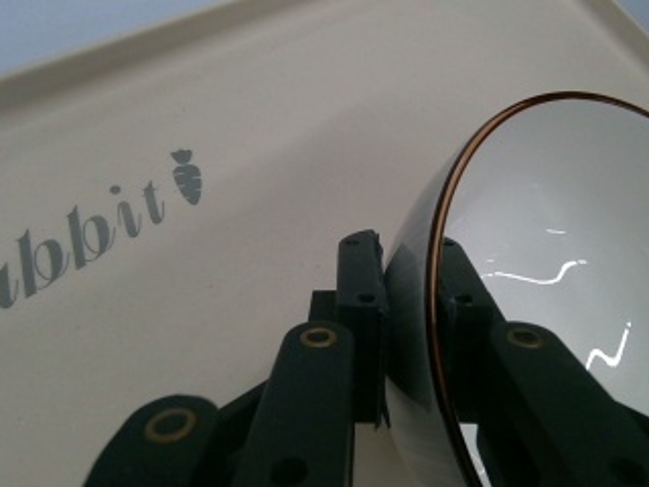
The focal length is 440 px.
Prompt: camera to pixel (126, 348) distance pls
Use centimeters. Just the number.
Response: 12.3

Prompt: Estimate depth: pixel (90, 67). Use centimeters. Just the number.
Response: 14.3

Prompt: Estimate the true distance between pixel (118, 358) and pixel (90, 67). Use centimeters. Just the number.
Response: 9.1

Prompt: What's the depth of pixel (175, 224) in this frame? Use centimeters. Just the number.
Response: 13.9

